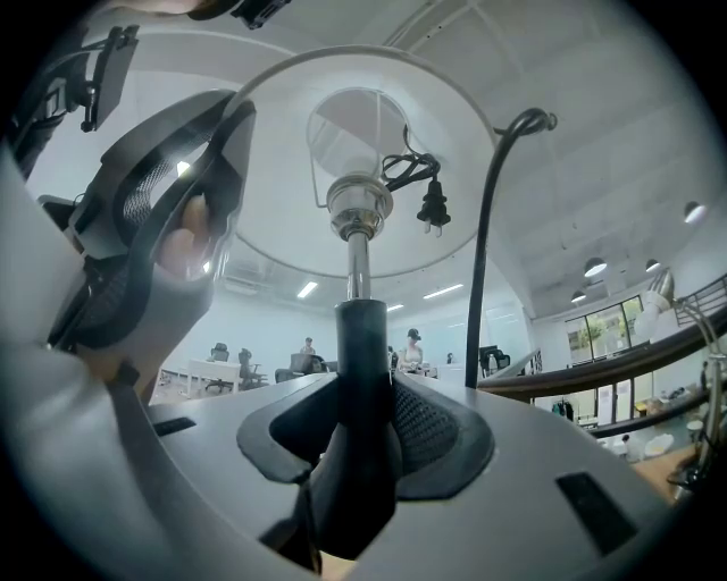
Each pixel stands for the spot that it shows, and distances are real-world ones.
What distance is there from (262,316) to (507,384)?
584.5 cm

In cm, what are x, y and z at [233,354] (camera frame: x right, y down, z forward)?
(-372.8, 180.4, 403.8)

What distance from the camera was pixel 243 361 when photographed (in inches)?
160.51

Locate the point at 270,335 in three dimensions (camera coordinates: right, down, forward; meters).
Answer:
(-2.908, 1.370, 4.876)

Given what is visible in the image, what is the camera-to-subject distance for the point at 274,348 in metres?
4.785

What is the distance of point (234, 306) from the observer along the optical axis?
178.15 inches

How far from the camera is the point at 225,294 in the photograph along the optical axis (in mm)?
4453

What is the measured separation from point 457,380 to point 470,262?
3968 mm

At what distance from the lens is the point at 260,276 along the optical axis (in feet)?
15.924

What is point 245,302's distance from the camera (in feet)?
15.664

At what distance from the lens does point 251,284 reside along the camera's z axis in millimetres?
4843

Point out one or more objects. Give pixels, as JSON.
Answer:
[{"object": "dark stem", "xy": [364, 340]}]

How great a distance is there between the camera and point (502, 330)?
3.924 m

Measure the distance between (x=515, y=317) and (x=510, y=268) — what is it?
293.1 cm
